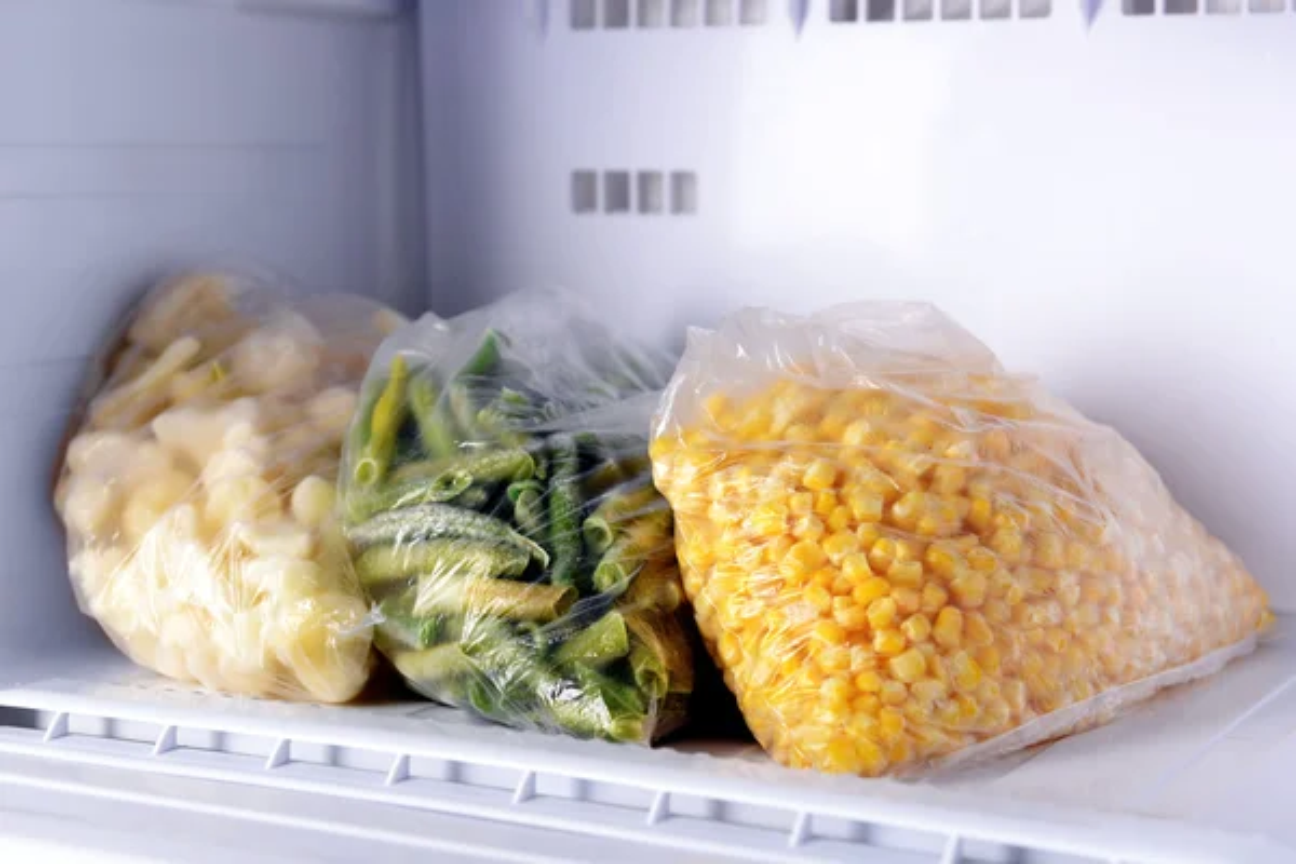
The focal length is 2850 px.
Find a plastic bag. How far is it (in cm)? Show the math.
Position in the image: (925, 545)
Edge pixels: (657, 428), (1219, 666)
Size in the image = sqrt((1219 - 657)^2 + (666 - 428)^2) = 610 px
Real size ≈ 20.2 cm
Depth = focal length * real size / size in the image = 2850 * 20.2 / 610 = 94.4 cm
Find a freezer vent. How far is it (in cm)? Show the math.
Position in the image: (636, 193)
Edge pixels: (573, 191), (696, 193)
Size in the image = sqrt((696 - 573)^2 + (193 - 191)^2) = 123 px
Real size ≈ 5.2 cm
Depth = focal length * real size / size in the image = 2850 * 5.2 / 123 = 120.5 cm
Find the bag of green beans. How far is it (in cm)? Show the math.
Position in the image: (519, 523)
Edge pixels: (459, 320), (588, 735)
Size in the image = sqrt((588 - 459)^2 + (735 - 320)^2) = 435 px
Real size ≈ 15.0 cm
Depth = focal length * real size / size in the image = 2850 * 15.0 / 435 = 98.3 cm
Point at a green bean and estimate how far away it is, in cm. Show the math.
Position in the image: (439, 528)
Edge pixels: (351, 528), (547, 554)
Size in the image = sqrt((547 - 351)^2 + (554 - 528)^2) = 198 px
Real size ≈ 6.9 cm
Depth = focal length * real size / size in the image = 2850 * 6.9 / 198 = 99.3 cm
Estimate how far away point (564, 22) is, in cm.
119.9
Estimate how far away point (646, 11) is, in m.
1.184
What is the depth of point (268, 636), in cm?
98.1
